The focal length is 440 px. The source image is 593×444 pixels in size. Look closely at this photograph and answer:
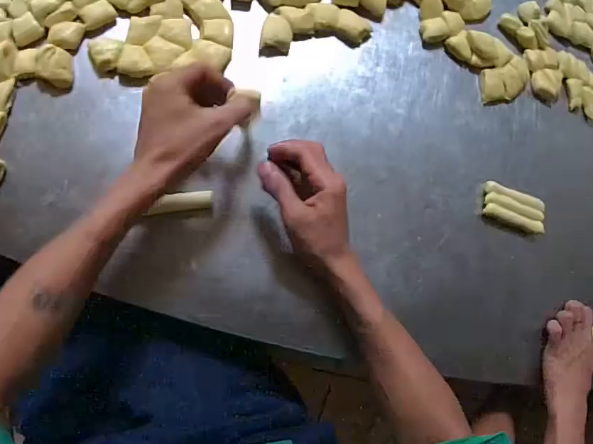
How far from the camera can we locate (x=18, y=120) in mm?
397

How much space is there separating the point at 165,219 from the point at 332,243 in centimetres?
16.4

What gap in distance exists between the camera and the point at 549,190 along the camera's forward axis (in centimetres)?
52.0

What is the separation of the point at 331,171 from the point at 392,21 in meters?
0.248

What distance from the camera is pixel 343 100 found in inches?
18.93

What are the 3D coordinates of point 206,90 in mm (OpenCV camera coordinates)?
(-76, -113, 359)

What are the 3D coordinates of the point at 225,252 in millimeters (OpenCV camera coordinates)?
(-70, 31, 431)

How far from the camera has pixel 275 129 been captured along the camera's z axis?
46.2 centimetres

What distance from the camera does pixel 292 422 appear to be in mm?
431

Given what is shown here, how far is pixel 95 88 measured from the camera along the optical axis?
42.0cm

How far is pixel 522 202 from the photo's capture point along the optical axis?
485mm

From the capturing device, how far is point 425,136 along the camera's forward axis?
1.623ft

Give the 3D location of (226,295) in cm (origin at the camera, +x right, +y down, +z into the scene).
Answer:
(-6.7, 7.2, 41.8)

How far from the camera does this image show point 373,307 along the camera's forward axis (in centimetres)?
39.5
